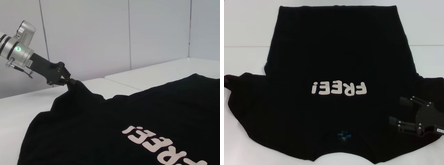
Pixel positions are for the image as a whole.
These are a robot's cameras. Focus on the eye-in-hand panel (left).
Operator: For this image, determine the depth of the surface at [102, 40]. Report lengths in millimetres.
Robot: 945 millimetres
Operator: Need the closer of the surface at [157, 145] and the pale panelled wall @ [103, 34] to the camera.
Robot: The surface at [157, 145]
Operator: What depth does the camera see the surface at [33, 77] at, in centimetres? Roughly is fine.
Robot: 84 centimetres
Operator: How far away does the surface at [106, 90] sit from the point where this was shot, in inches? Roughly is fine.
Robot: 29 inches
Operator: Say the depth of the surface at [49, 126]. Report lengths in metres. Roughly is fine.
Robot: 0.48 metres
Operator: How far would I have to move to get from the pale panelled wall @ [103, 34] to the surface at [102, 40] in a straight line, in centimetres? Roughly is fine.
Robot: 3 centimetres
